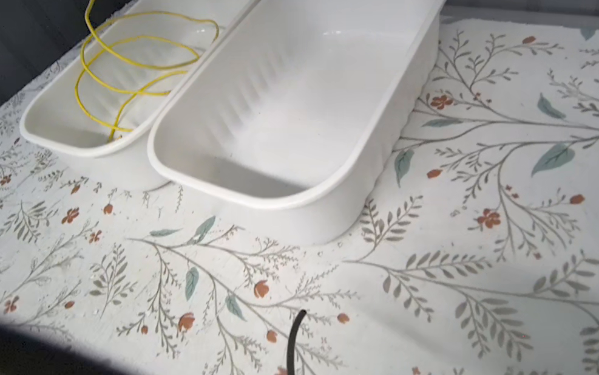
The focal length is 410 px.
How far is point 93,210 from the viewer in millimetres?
366

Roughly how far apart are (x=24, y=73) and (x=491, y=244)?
0.669 m

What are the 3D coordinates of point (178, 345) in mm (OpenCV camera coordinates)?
(-77, 94, 265)

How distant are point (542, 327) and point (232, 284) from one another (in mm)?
183

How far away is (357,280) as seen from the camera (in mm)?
254

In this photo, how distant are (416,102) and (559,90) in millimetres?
102

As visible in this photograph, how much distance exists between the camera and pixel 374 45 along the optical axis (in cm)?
37.8

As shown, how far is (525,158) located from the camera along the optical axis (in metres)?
0.269

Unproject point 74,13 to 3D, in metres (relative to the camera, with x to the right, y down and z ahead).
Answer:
(-0.355, -0.257, 0.641)

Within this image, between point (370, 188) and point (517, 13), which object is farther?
point (517, 13)

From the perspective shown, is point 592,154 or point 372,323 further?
point 592,154

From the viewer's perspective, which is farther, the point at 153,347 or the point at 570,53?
the point at 570,53

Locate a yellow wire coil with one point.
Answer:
[134, 64]

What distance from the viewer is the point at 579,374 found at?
193mm

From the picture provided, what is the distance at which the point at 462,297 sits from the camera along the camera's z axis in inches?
9.03

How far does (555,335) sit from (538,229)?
0.192 feet

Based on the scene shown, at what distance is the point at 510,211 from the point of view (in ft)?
0.821

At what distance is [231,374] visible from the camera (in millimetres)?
243
